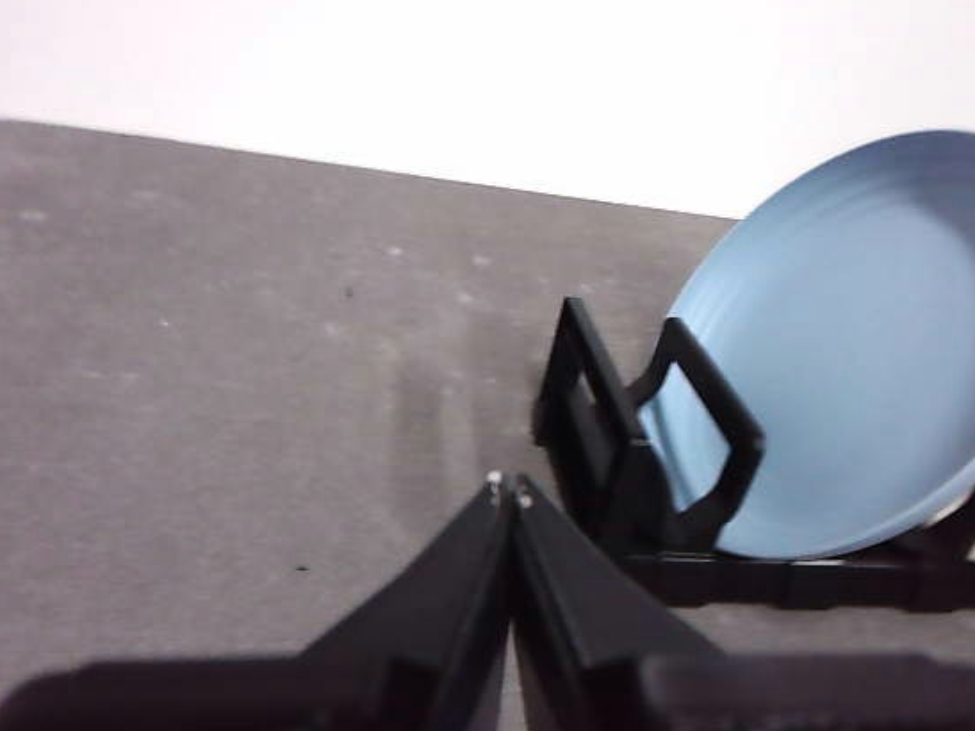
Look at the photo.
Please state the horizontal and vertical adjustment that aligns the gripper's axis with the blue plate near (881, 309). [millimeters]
The gripper should go 163 millimeters right and 41 millimeters down.
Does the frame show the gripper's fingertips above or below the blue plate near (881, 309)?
In the frame, the gripper's fingertips are below the blue plate near (881, 309).
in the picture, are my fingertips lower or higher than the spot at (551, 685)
The fingertips are higher in the picture.
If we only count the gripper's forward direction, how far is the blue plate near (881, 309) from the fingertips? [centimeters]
22.3 centimeters or so.
